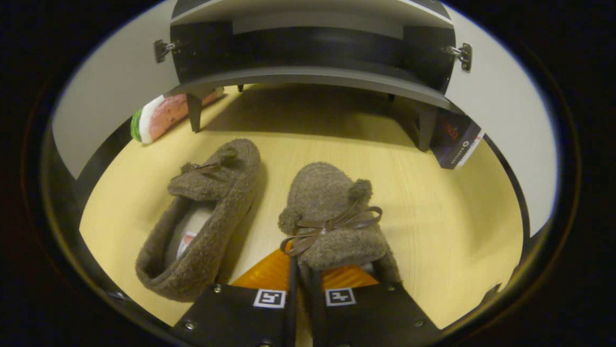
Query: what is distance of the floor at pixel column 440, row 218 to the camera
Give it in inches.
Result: 6.7 in
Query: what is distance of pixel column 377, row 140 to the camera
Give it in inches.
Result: 10.6 in
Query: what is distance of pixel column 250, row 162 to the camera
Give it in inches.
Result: 6.7 in
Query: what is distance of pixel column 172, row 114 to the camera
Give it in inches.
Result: 11.3 in
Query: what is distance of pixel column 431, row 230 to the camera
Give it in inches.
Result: 6.3 in
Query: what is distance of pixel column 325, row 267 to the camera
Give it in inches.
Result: 3.6 in
